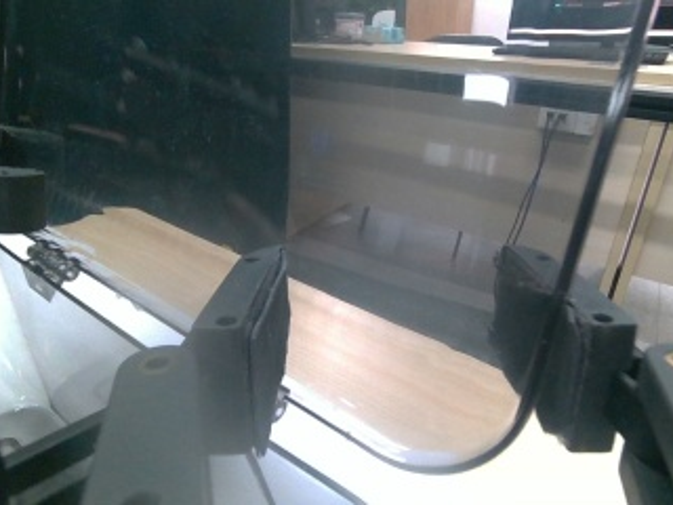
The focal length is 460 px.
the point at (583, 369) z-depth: 6.6 centimeters
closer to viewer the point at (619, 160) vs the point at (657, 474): The point at (657, 474)
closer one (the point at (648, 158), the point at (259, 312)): The point at (259, 312)
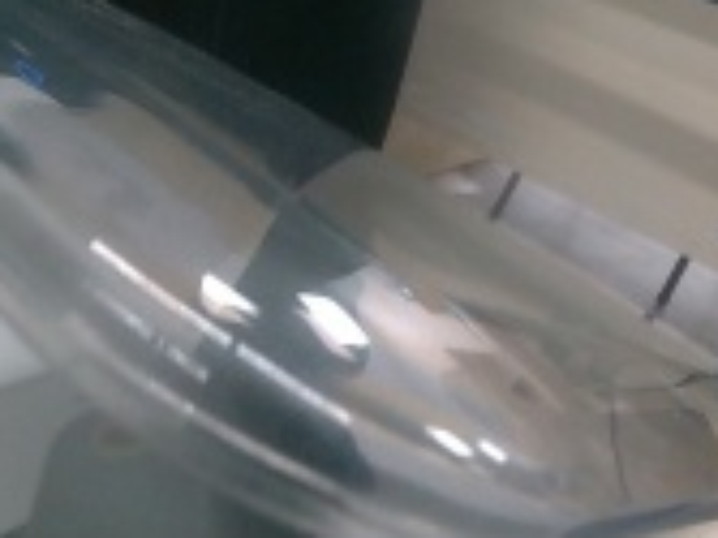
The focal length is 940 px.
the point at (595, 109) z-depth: 151.8 centimeters
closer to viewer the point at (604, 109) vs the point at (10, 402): The point at (10, 402)
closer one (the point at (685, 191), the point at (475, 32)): The point at (685, 191)
